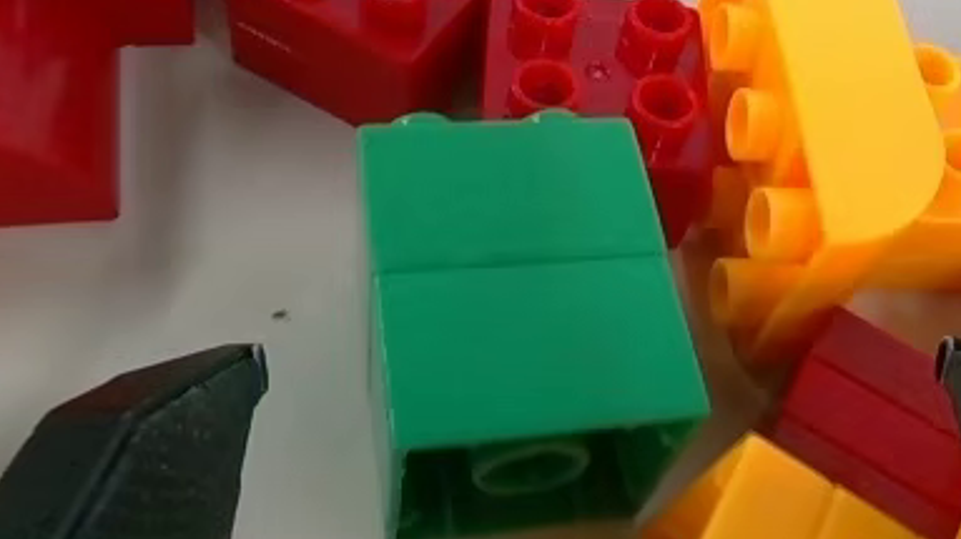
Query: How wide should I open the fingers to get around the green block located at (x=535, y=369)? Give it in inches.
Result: 1.2 in
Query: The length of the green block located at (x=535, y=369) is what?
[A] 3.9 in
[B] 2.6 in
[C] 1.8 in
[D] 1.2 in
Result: [C]
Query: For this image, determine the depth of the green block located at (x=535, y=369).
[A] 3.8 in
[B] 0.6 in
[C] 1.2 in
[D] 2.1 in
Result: [A]
